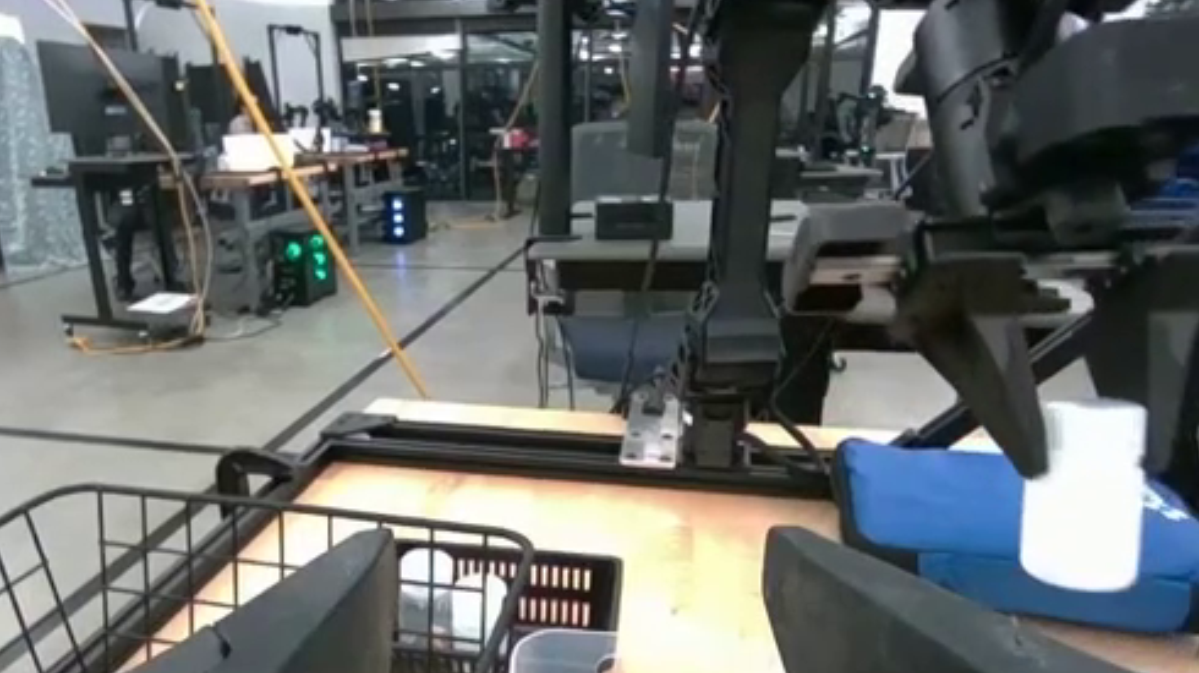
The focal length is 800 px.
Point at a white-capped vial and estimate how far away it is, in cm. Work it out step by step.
Pixel: (1080, 495)
Opposite edges: (1076, 588), (1092, 403)
Apparent size = sqrt((1092 - 1076)^2 + (588 - 403)^2) = 186 px
True size: about 6.2 cm
Depth = focal length * true size / apparent size = 800 * 6.2 / 186 = 26.7 cm
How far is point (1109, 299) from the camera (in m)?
0.290
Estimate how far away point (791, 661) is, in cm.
9.7
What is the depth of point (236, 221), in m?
4.561
